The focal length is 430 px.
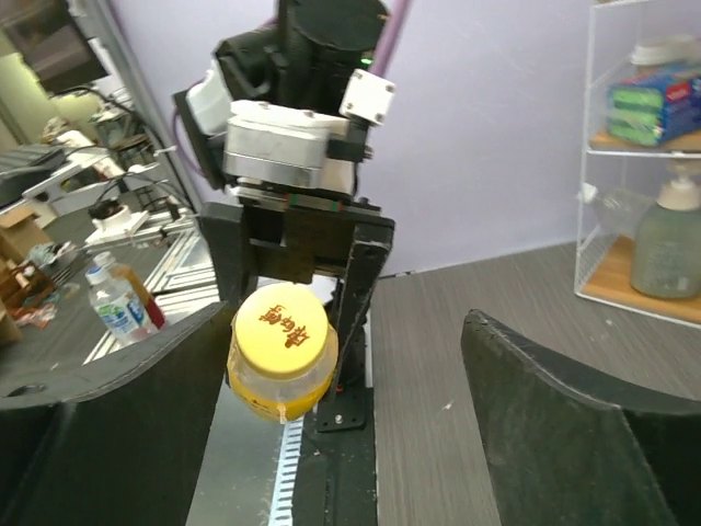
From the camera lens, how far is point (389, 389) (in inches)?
24.00

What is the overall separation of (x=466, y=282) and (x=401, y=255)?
0.564 feet

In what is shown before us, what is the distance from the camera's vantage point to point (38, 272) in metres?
3.065

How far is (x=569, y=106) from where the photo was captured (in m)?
0.724

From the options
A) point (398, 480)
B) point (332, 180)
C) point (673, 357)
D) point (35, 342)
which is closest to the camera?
point (332, 180)

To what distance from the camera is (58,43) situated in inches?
22.87

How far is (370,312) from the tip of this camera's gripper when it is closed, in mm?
620

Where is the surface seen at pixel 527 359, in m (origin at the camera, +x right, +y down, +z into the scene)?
(0.039, 0.021, 0.094)

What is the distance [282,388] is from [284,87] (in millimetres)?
190

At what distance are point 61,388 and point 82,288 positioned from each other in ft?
11.309

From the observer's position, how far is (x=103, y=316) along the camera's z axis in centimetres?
71.8

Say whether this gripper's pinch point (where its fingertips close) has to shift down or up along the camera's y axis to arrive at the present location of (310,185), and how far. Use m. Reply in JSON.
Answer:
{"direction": "up", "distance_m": 0.051}

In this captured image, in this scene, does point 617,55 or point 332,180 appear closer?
point 332,180

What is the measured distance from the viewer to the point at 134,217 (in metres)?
1.371

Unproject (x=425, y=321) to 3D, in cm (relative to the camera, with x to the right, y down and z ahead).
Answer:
(12.1, 9.7, 70.9)

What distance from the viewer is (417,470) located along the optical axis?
50.0 cm

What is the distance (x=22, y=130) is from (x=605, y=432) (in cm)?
605.4

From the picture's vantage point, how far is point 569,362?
0.095 metres

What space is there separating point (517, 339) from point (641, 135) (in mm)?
514

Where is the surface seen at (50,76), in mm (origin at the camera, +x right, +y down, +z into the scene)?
(-464, -287, 653)

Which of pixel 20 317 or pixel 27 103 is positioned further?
pixel 27 103

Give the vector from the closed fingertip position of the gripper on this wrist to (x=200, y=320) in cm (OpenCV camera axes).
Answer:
(-4.1, -0.1, -2.5)

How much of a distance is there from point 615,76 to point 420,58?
0.940 ft

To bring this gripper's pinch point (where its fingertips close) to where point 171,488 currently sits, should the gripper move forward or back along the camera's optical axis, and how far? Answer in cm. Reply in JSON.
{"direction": "back", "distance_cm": 4.7}

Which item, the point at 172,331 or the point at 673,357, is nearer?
the point at 172,331

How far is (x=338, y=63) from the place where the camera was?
8.93 inches

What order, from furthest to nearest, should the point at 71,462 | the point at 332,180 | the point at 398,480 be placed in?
the point at 398,480
the point at 332,180
the point at 71,462
